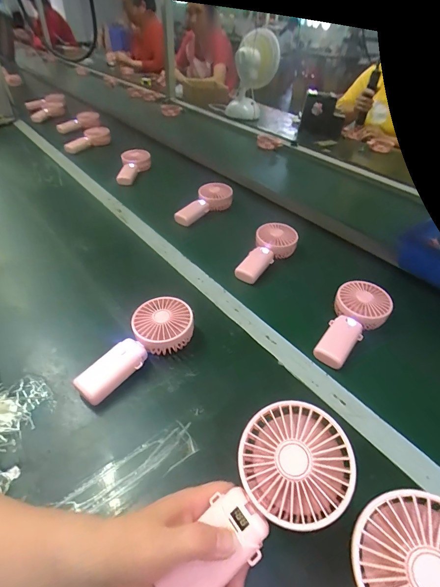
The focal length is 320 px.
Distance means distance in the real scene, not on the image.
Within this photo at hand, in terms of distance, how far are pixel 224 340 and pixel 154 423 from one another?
153 mm

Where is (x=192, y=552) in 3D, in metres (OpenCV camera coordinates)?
(-0.019, 0.177, 0.217)

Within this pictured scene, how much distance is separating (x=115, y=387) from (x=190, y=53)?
2122 millimetres

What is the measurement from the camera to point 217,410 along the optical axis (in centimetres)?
40.8

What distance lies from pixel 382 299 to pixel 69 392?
494 mm

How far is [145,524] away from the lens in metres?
0.243

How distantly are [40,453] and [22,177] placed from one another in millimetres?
876

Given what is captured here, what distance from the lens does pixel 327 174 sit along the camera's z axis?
48.47 inches

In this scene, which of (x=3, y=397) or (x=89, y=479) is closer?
(x=89, y=479)

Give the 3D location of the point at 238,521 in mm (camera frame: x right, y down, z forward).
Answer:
(14, 175, 244)

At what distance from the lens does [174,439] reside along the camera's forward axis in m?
0.375

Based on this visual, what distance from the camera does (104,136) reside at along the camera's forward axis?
109.3 centimetres

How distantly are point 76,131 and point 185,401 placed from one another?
1.148 metres

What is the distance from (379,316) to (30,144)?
1178 millimetres

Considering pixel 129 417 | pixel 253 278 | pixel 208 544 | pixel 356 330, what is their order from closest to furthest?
1. pixel 208 544
2. pixel 129 417
3. pixel 356 330
4. pixel 253 278

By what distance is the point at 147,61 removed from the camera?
201.1 cm

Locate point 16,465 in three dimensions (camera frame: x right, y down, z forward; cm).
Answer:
(-22.2, 18.8, 34.7)

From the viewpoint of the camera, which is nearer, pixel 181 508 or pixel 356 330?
pixel 181 508

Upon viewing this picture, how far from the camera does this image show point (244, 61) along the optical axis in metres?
1.290

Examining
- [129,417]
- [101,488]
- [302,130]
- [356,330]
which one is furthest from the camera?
[302,130]

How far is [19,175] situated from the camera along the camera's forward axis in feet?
3.115

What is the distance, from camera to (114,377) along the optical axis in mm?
403

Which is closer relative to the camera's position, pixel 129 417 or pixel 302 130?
pixel 129 417
